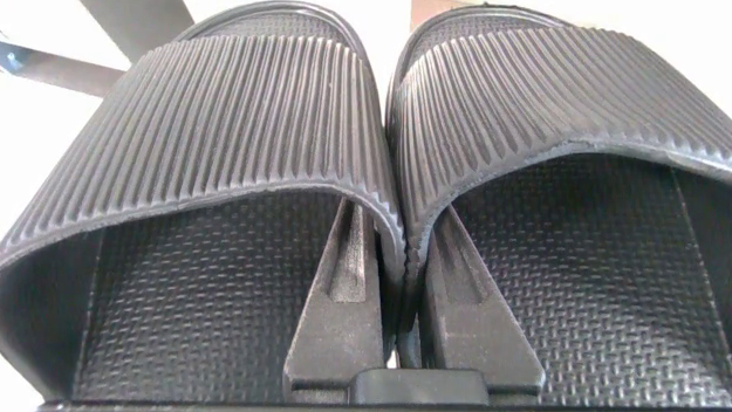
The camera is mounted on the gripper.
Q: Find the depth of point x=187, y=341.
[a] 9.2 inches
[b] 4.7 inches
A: [b] 4.7 inches
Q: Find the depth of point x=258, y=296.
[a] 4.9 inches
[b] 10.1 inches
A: [a] 4.9 inches
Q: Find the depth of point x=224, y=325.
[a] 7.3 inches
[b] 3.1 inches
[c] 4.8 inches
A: [c] 4.8 inches
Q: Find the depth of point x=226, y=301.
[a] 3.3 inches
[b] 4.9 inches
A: [b] 4.9 inches
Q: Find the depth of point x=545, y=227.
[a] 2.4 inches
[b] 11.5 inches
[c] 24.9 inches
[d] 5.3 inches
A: [d] 5.3 inches
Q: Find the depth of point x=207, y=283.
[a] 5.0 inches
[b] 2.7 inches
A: [a] 5.0 inches
